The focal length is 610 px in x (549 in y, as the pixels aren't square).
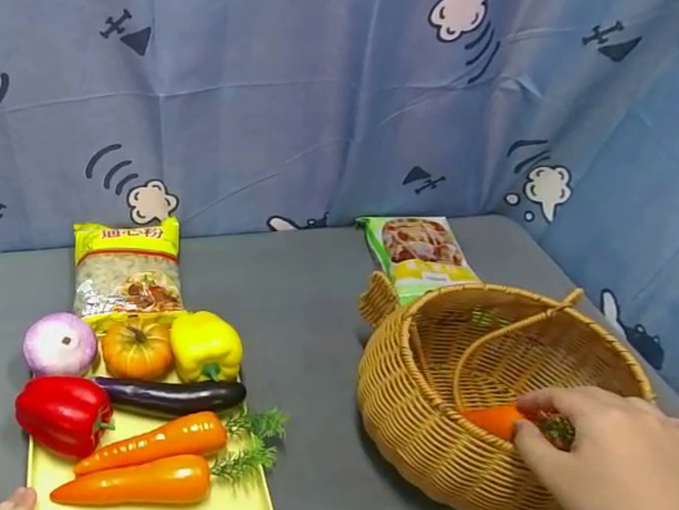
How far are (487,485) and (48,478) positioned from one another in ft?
1.25

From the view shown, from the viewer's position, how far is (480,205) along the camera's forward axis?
1.02 metres

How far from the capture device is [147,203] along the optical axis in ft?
2.62

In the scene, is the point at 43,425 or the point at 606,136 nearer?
the point at 43,425

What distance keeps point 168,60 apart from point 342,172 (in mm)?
287

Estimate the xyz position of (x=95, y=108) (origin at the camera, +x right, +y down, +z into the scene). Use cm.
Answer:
(-28.0, -19.2, 67.5)

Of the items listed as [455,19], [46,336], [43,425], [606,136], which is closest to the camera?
[43,425]

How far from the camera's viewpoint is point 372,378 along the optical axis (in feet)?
2.00

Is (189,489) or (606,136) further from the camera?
(606,136)

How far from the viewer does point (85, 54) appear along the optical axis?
62.7 cm

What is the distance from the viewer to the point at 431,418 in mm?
549

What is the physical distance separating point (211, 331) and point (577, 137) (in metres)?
0.54

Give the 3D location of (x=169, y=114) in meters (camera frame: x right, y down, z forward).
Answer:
(-0.199, -0.188, 0.715)

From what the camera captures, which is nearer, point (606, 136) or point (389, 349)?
point (389, 349)

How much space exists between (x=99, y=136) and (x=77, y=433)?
0.39m

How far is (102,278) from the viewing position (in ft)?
2.28

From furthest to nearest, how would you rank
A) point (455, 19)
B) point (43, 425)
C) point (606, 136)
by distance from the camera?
point (606, 136)
point (455, 19)
point (43, 425)

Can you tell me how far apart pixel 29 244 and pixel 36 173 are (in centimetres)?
12.5

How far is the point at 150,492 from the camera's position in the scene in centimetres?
54.5

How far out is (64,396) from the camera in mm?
540

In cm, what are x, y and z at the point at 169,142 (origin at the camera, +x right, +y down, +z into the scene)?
(-20.6, -15.6, 73.9)

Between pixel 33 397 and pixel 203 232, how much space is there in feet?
1.23

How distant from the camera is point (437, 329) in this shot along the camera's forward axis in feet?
2.45
